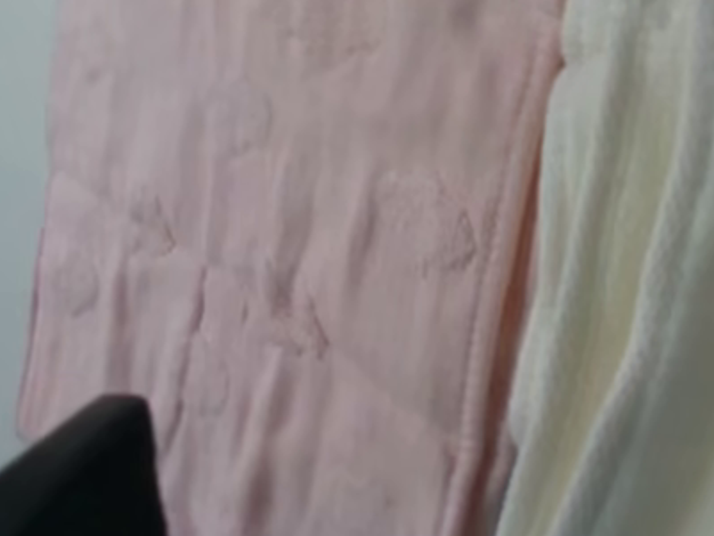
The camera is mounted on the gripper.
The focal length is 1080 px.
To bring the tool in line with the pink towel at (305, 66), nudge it left.
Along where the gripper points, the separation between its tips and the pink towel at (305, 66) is 7 inches.
